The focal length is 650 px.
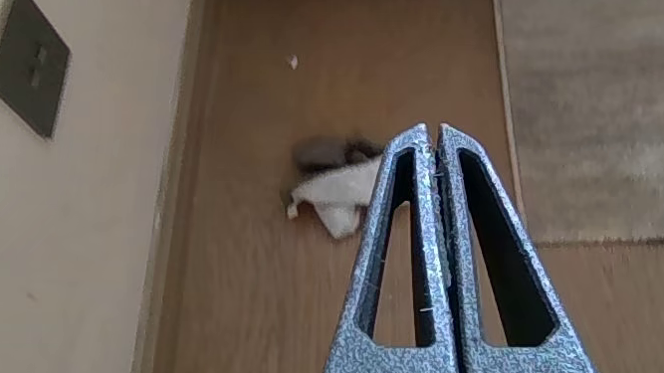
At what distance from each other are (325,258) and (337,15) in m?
0.36

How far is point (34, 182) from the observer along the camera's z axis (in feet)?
1.60

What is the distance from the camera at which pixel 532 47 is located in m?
0.87

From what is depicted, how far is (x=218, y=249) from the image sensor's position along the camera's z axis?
78.9cm

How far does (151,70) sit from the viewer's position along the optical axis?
0.73 meters

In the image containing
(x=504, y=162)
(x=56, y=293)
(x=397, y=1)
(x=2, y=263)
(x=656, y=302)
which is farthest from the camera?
(x=397, y=1)

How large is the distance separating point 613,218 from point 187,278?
0.51 metres

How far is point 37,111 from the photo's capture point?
48.7 cm

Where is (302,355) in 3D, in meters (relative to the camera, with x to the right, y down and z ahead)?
(-0.033, 0.188, 0.727)

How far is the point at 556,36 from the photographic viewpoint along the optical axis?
87.1 cm

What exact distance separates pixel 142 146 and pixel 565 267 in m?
0.49

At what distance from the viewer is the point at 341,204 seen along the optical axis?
758 mm

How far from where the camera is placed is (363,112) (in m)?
0.85

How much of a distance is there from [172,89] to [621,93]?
22.33 inches

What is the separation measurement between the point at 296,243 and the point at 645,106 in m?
0.48

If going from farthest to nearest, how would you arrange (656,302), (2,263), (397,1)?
(397,1) > (656,302) > (2,263)

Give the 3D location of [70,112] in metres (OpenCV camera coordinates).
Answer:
(-0.213, -0.060, 0.545)

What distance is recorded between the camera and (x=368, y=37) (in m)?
0.91

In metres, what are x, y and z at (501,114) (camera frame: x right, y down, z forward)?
(0.218, -0.092, 0.831)

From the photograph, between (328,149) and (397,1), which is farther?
(397,1)

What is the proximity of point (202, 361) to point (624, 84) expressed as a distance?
628mm

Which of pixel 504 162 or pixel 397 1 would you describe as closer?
pixel 504 162

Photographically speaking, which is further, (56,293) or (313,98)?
(313,98)
